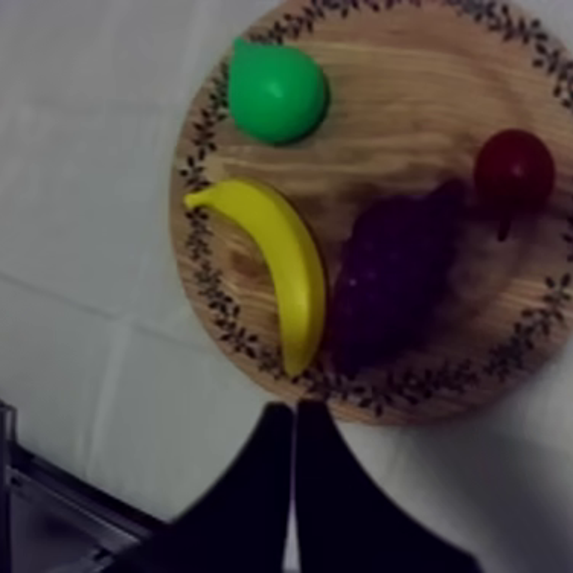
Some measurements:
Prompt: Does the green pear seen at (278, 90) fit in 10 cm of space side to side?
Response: Yes.

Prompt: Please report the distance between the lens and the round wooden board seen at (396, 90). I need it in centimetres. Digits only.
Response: 37.7

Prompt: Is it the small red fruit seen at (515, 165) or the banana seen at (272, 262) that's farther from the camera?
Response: banana

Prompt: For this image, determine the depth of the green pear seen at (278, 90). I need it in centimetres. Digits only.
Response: 35.1

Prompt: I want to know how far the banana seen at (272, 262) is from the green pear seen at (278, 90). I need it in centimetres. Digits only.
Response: 10.7

